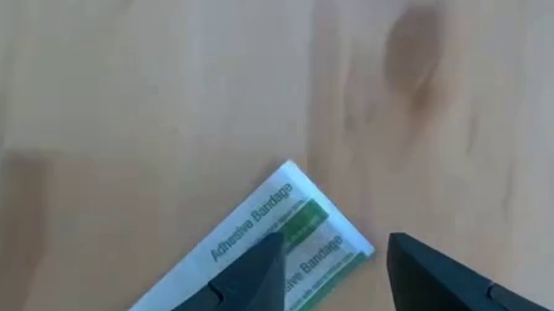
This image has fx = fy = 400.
the narrow bandage strip near (299, 225) z-depth ... 4 inches
depth at the surface at (490, 147) ... 4 inches
camera range to the surface at (106, 220) ... 4 inches
camera depth of the surface at (106, 0) ... 5 inches
lens-to-surface at (113, 104) distance ... 4 inches
